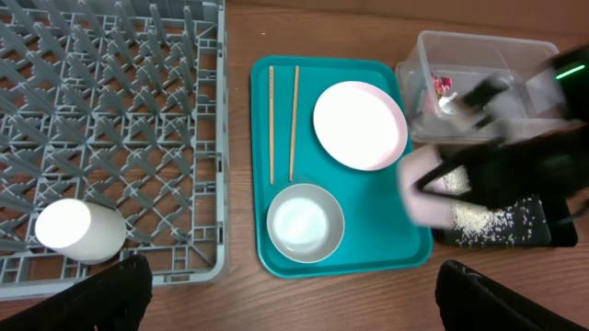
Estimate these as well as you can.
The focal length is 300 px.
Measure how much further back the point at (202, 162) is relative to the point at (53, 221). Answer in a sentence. The point at (202, 162) sits 0.169 m further back.
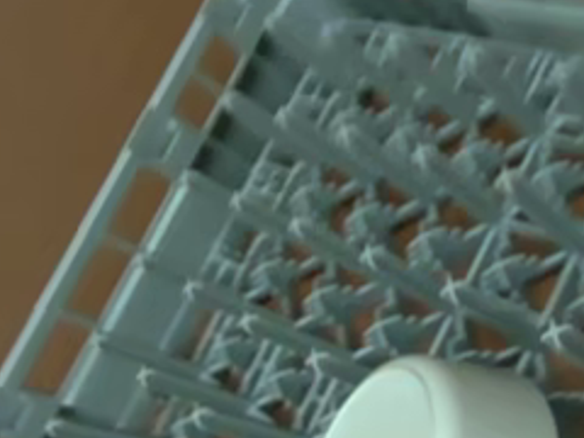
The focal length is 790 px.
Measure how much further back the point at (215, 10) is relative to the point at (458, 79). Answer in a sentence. The point at (215, 10) sits 0.078 m further back.
